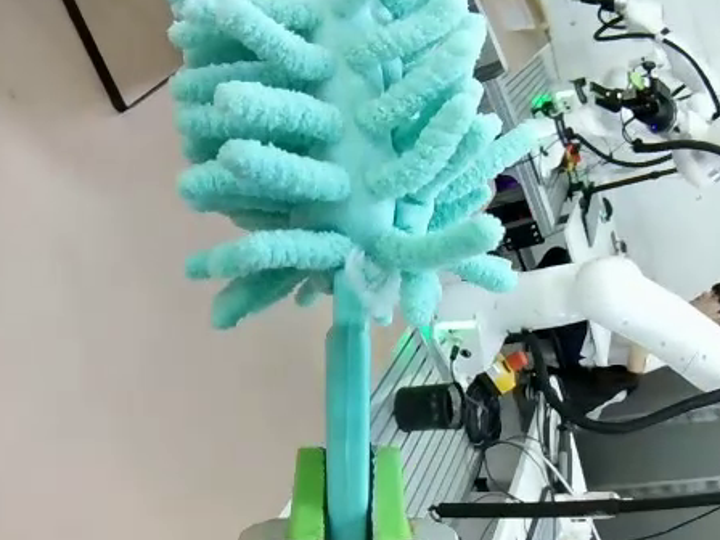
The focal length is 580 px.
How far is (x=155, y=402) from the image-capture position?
431 millimetres

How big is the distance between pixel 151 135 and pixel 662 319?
0.836 meters

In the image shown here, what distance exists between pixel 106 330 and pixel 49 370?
0.060 meters

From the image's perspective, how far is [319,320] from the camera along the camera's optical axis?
63.2 cm

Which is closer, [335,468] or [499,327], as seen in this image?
[335,468]

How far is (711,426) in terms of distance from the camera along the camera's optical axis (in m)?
2.905

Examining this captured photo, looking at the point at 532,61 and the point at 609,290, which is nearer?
the point at 609,290

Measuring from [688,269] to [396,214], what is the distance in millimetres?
3516

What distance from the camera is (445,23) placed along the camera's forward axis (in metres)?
0.118

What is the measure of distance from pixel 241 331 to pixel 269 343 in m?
0.039

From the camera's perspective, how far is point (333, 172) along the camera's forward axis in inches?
4.48

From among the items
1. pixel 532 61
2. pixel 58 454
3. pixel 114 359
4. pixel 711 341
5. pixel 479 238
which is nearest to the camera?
pixel 479 238

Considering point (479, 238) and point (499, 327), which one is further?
point (499, 327)

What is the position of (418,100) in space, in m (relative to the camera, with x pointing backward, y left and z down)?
(-0.114, -0.012, -0.034)

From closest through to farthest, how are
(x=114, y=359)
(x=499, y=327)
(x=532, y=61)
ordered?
(x=114, y=359), (x=499, y=327), (x=532, y=61)

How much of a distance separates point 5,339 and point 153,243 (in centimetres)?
16.0

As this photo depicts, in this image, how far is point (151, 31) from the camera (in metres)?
0.514

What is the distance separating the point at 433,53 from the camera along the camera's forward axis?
0.384 feet

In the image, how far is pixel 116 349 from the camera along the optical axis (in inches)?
16.30

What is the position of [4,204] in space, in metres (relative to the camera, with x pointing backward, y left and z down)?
(-0.360, 0.252, -0.054)

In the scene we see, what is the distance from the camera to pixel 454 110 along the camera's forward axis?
114 millimetres

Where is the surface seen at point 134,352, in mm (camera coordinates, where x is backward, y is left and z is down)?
(-427, 177, 62)

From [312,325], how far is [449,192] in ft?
1.663
